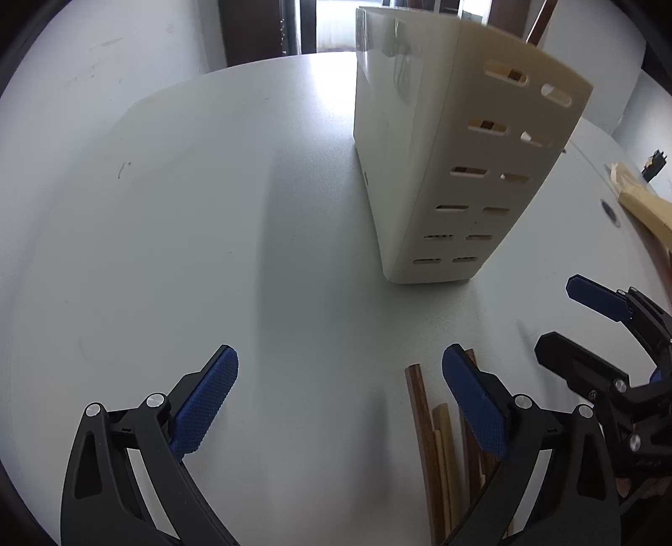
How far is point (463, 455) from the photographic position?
0.12 m

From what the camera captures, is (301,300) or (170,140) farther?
(170,140)

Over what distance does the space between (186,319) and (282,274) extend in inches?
3.04

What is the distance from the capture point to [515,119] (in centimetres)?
6.3

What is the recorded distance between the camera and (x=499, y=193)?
98 mm

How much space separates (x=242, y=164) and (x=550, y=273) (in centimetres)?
32.4

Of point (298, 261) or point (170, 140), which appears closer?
point (298, 261)

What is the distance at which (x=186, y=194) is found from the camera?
0.709 ft

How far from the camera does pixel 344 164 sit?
0.771 ft

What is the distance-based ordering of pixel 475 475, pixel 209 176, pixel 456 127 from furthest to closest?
pixel 209 176
pixel 475 475
pixel 456 127

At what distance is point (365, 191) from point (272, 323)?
13.6 centimetres

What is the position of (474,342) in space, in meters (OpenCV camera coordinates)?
(0.090, 0.043, 0.153)

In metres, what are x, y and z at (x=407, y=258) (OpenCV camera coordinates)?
(0.038, -0.011, 0.146)

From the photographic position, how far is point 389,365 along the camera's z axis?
14.7cm

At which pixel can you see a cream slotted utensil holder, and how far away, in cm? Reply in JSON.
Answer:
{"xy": [444, 159], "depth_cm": 8.5}

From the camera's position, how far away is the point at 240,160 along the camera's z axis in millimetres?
240

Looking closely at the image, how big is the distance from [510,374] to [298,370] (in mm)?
143

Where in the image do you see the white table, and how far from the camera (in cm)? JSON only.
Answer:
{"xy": [209, 209], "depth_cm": 20.5}

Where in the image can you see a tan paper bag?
(642, 206)

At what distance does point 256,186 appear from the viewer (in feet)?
0.72
